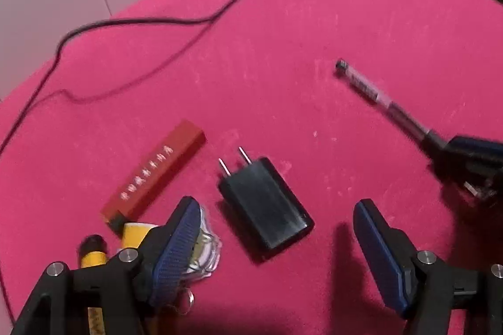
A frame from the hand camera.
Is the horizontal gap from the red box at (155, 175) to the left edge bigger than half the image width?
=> no
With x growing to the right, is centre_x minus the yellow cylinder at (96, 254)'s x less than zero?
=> no
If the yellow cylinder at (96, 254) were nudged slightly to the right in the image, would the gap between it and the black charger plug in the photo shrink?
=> yes
